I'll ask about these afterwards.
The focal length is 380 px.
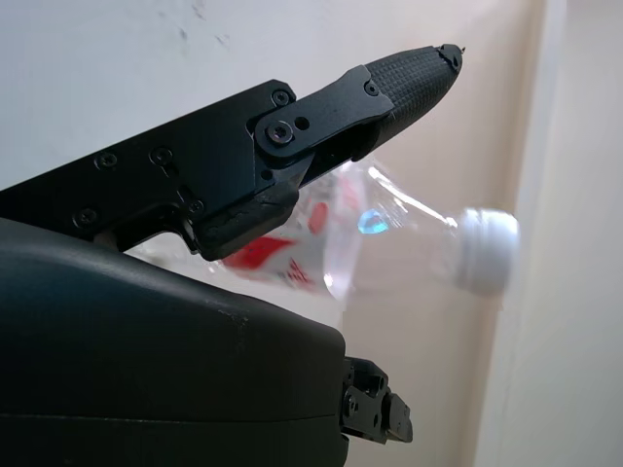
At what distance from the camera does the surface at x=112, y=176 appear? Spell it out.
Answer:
Sixty-nine millimetres
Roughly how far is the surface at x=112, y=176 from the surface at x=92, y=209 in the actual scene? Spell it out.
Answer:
Seven millimetres
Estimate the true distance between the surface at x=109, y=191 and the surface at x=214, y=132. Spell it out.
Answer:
Twenty-three millimetres
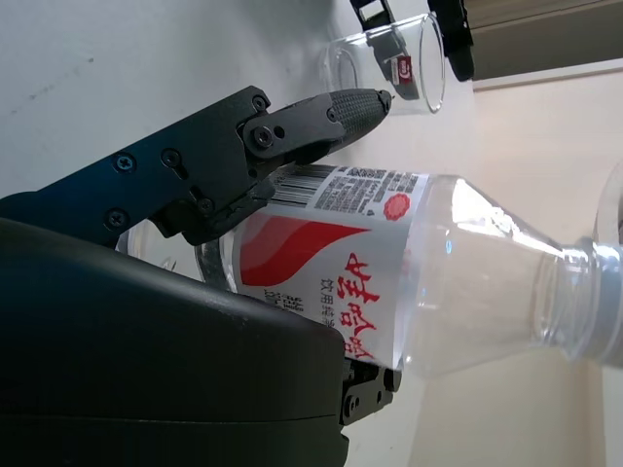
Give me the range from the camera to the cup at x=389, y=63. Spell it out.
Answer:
Two hundred ninety millimetres
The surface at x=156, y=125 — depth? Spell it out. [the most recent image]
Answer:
One hundred eighty-nine millimetres
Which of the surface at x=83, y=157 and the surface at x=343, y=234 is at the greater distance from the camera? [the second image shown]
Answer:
The surface at x=83, y=157
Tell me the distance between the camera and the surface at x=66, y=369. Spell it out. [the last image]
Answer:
Forty-nine millimetres
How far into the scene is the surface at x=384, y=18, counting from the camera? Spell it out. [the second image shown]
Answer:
Two hundred ninety-six millimetres
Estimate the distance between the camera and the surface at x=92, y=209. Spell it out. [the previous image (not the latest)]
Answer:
Sixty-seven millimetres
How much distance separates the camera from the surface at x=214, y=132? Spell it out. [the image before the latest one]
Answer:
Seventy-seven millimetres
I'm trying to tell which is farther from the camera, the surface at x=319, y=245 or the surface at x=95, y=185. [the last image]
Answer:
The surface at x=319, y=245
